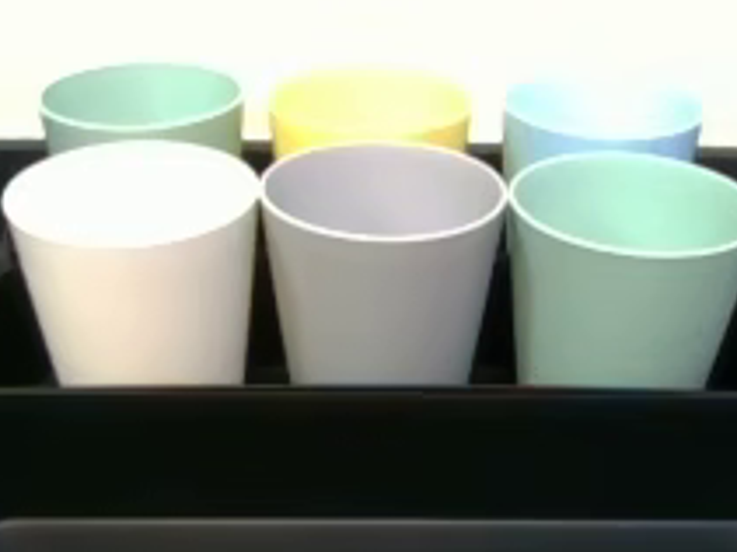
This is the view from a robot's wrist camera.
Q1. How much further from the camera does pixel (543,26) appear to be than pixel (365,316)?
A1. approx. 5.2 in

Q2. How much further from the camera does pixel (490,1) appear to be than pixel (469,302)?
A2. approx. 4.7 in

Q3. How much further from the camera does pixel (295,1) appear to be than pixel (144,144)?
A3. approx. 3.6 in

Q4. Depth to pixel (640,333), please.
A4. approx. 12.8 in

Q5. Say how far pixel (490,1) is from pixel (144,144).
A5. approx. 6.5 in

